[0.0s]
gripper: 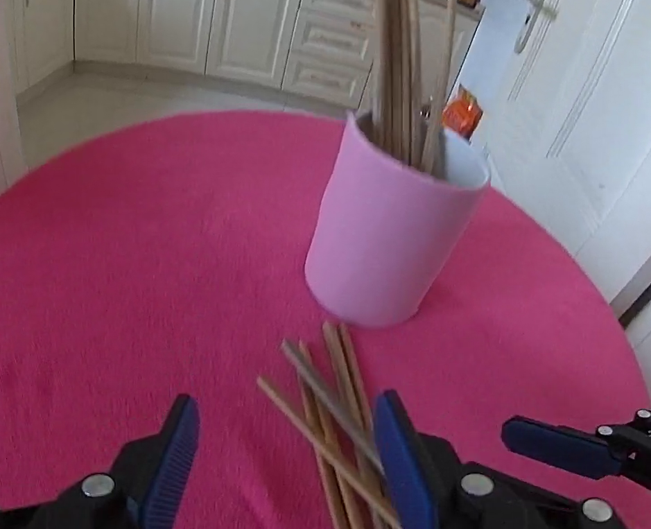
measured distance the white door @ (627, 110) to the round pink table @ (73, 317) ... 72.1 centimetres.
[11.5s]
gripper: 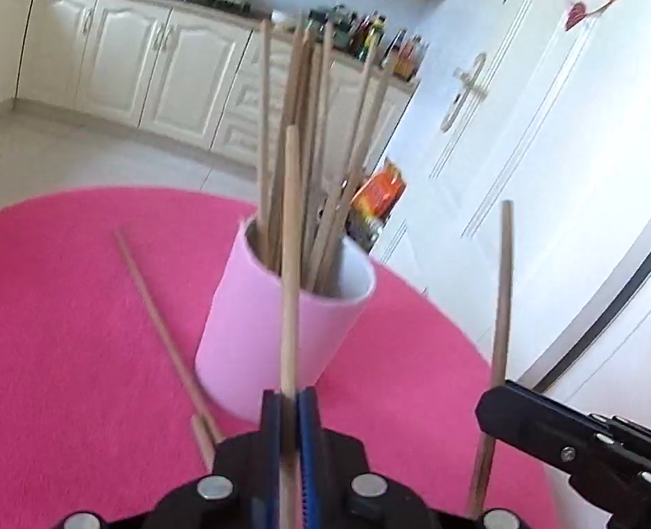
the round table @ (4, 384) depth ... 18.3 centimetres.
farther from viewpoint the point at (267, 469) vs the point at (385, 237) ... The point at (385, 237).
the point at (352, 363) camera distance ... 32.7 centimetres.
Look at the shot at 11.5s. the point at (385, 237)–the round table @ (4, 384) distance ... 114.9 centimetres.
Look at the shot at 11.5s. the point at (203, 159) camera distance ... 203.7 centimetres.
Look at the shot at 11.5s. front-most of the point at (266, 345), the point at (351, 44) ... The point at (266, 345).
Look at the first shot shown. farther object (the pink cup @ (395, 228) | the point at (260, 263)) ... The point at (260, 263).
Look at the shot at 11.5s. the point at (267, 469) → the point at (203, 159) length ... 212.5 centimetres.
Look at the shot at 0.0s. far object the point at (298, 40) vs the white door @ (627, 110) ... The point at (298, 40).
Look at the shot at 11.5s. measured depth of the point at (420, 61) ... 189.3 centimetres.
